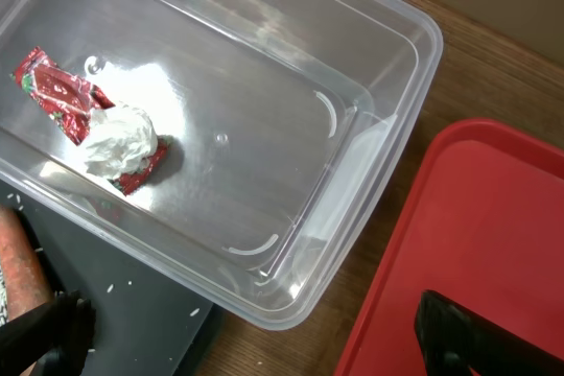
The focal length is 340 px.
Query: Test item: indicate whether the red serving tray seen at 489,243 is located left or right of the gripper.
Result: Right.
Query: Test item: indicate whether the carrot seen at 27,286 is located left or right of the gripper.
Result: Left.
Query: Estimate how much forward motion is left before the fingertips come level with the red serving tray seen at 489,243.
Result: 15.2 centimetres.
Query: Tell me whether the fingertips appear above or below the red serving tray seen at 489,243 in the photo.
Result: Below.
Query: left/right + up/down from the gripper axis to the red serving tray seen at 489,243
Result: 18.9 centimetres right and 8.6 centimetres down.
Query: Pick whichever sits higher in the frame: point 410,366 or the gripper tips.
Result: The gripper tips.
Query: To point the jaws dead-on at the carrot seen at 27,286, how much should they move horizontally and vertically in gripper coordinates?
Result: 15.2 centimetres left and 8.7 centimetres down.
